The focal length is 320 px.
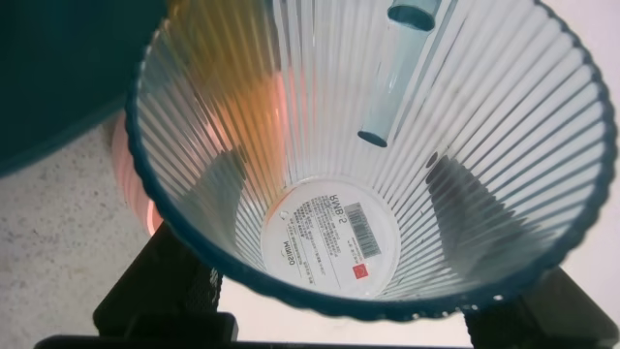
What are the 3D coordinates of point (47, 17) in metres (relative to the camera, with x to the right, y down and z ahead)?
(-0.086, -0.053, 0.103)

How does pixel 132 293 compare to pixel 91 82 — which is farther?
pixel 91 82

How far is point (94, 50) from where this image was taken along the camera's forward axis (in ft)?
0.352

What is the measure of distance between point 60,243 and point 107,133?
3.83 inches

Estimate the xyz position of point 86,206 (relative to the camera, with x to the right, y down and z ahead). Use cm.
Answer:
(-16.7, 2.2, 23.6)

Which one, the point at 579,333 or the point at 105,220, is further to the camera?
the point at 105,220

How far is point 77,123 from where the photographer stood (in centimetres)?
9.8

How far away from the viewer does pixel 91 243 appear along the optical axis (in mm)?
266

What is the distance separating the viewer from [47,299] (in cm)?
25.9

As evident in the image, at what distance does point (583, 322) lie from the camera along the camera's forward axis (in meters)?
0.067

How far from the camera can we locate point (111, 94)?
0.345 feet

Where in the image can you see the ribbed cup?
(329, 233)

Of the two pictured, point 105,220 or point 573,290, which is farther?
point 105,220

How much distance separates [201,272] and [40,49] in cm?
9.0

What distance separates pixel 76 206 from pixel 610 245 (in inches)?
20.95

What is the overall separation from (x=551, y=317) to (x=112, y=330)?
9.4 cm

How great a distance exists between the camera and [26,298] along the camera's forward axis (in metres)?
0.237

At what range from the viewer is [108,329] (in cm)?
6.5
